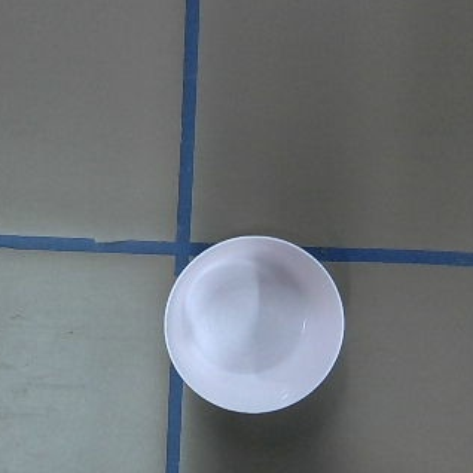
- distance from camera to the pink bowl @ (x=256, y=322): 0.500 metres.
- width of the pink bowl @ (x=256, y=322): 0.120 metres.
